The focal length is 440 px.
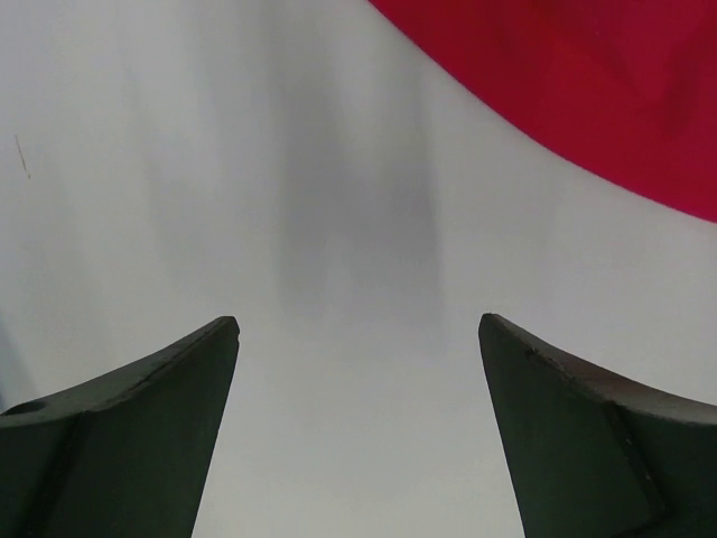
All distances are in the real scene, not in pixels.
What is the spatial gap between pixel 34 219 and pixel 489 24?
0.27 m

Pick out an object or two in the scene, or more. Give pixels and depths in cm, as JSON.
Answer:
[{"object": "red hem", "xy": [583, 90], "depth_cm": 18.2}]

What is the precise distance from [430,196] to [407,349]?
3.20 inches

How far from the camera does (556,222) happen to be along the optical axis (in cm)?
20.5

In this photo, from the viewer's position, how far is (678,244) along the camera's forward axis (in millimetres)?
197

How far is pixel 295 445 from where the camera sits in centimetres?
26.5

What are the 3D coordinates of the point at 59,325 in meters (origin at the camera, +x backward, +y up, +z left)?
(-0.277, -0.034, 0.193)

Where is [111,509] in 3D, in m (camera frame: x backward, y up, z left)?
(-0.076, -0.041, 0.044)

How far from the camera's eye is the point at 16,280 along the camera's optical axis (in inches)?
10.84

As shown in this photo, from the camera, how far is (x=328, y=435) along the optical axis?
258 millimetres

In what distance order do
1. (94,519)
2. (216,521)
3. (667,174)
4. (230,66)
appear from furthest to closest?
1. (216,521)
2. (230,66)
3. (667,174)
4. (94,519)

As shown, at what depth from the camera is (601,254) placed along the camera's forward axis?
0.20 metres

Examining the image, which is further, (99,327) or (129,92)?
(99,327)

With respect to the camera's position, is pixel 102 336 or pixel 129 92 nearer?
pixel 129 92

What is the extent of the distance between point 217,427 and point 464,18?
0.613ft

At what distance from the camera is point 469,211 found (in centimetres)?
21.1

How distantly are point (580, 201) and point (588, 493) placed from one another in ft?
0.51

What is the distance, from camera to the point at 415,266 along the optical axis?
0.22 m
